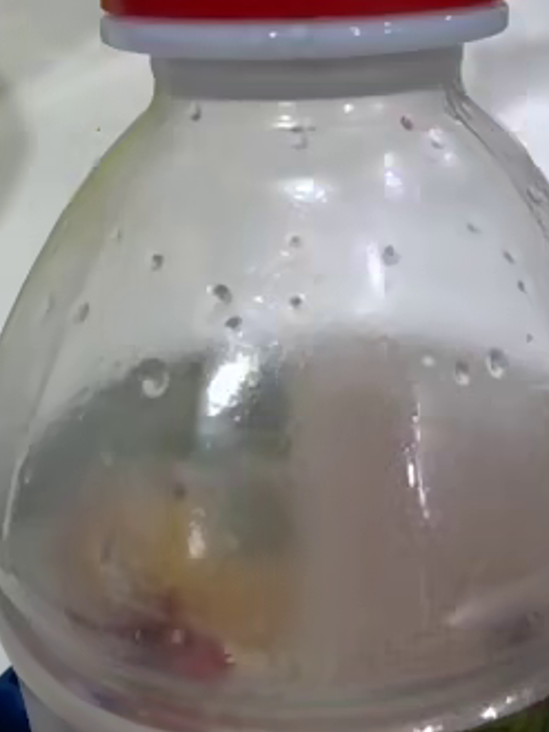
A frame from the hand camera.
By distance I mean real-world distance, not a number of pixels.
distance from the spot at x=23, y=125 to the spot at x=543, y=99: 253 mm
the spot at x=472, y=52 depth value: 456 mm
sensor-to-spot at x=23, y=125 distance: 413 mm
measured depth of the spot at x=7, y=78: 437 mm
the spot at x=76, y=136 depth from viewpoint: 407 mm
